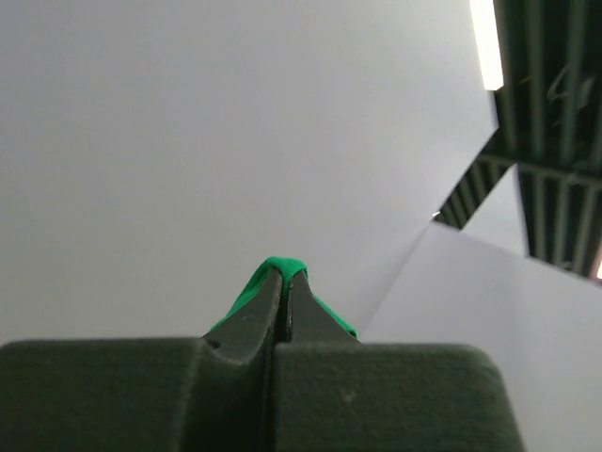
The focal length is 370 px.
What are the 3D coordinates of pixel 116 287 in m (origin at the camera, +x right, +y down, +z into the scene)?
(-0.209, 0.063, 0.406)

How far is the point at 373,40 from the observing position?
523mm

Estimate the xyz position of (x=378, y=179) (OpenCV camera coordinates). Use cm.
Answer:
(13.4, -9.3, 66.0)

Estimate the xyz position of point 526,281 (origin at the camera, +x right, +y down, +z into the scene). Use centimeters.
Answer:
(43.6, 9.7, 71.5)

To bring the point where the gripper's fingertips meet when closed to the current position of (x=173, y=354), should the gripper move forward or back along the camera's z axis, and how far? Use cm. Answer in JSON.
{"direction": "back", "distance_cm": 11.6}

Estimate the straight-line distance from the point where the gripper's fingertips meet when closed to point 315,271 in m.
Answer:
0.487

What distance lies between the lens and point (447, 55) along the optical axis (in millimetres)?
657

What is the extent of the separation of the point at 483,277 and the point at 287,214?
0.463 meters

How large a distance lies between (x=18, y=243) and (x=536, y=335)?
0.785 m

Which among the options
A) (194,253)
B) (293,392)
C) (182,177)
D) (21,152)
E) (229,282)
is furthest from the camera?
(229,282)

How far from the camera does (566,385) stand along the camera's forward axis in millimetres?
617

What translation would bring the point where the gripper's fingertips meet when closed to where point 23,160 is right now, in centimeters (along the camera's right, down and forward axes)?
(-23.5, -7.7, 16.3)

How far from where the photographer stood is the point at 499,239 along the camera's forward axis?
0.997 m

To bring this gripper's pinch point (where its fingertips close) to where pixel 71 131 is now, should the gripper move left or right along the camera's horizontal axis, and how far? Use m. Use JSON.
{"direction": "left", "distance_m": 0.203}

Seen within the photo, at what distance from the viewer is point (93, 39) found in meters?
0.316

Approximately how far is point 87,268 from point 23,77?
0.602 feet

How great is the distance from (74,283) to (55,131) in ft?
0.502

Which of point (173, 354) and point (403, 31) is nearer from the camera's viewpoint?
point (173, 354)

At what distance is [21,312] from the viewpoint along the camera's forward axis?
35.1 cm

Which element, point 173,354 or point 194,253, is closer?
point 173,354

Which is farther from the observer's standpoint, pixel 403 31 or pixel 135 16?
pixel 403 31

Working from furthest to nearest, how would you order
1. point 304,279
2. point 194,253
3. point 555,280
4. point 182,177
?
point 555,280
point 194,253
point 182,177
point 304,279

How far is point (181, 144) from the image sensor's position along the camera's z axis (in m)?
0.399

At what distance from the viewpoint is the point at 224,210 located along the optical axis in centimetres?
46.6

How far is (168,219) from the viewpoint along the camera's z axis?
0.421 m

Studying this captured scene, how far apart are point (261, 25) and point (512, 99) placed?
715 mm

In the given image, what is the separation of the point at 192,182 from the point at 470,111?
25.55 inches
